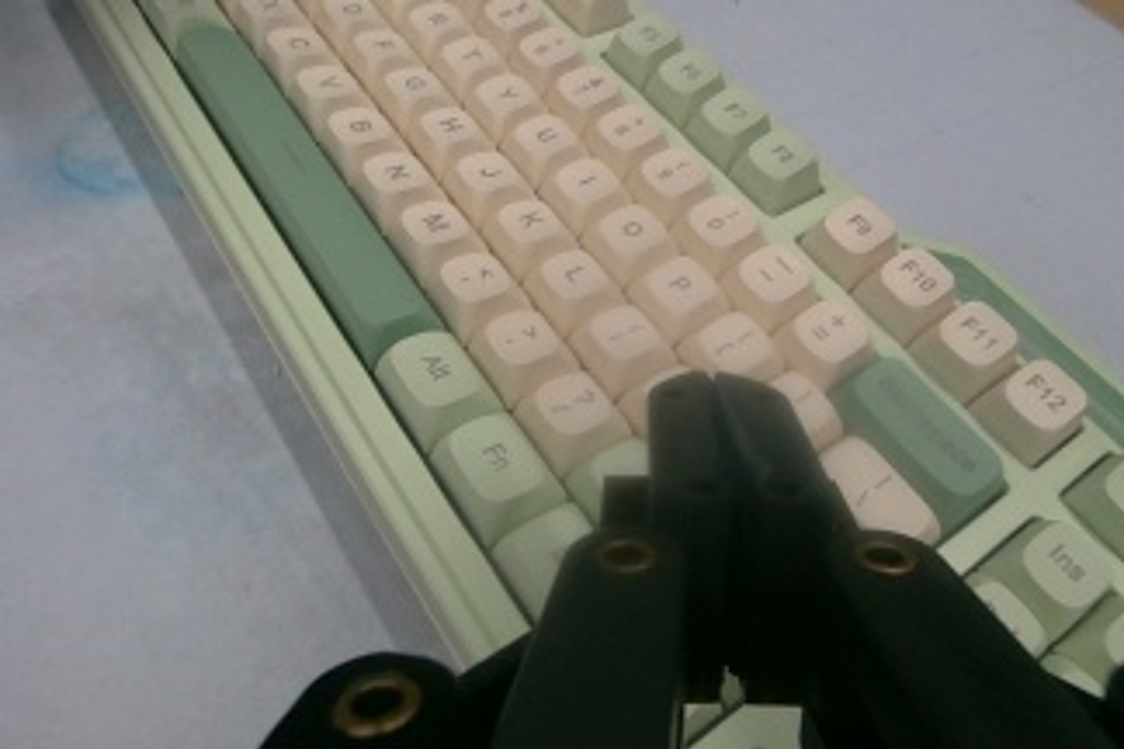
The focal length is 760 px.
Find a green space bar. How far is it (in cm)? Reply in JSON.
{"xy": [362, 282], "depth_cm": 15.8}
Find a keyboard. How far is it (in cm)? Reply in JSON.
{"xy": [532, 227], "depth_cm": 17.2}
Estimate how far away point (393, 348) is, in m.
0.149
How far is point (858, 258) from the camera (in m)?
0.175
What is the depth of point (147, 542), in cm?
14.8
